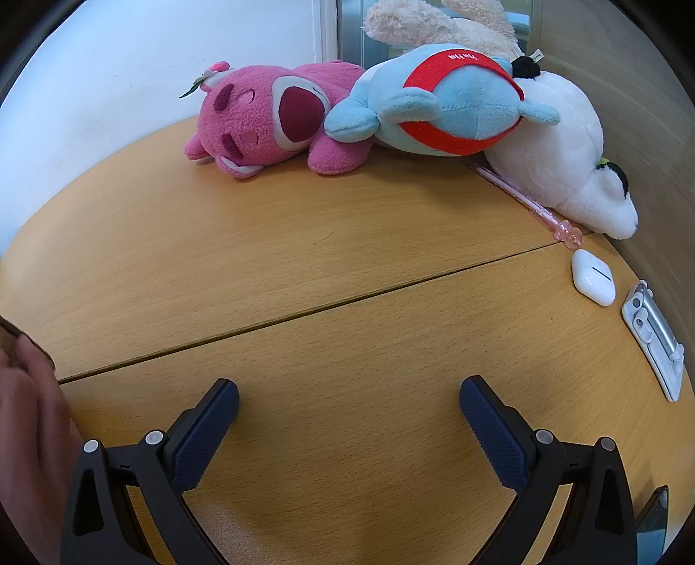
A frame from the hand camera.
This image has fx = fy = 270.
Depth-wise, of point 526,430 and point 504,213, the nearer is point 526,430.
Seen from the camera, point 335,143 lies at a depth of 20.5 cm.
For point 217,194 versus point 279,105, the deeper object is point 217,194.
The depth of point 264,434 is 10.0 cm.
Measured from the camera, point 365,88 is 17.9 cm away.
